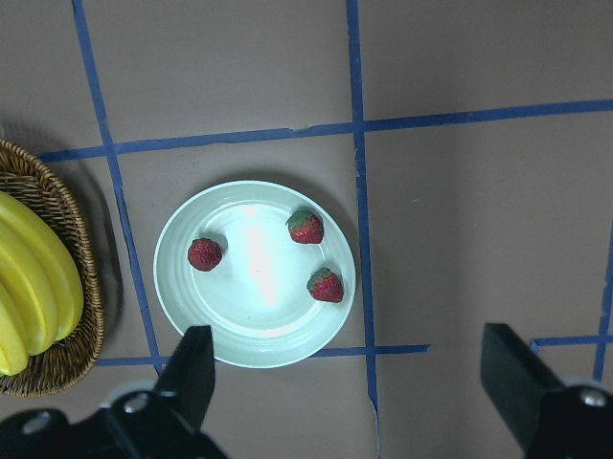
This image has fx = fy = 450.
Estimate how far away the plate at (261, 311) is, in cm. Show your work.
Physical size ≈ 19.4 cm
Edges: (172, 215), (338, 330)
Size in pixels = √((338 - 172)² + (330 - 215)²) = 202 px
Distance = focal length · physical size / size in pixels = 450 · 19.4 / 202 = 43.2 cm
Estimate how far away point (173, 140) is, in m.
0.421
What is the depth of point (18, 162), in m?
0.414
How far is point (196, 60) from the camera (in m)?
0.399
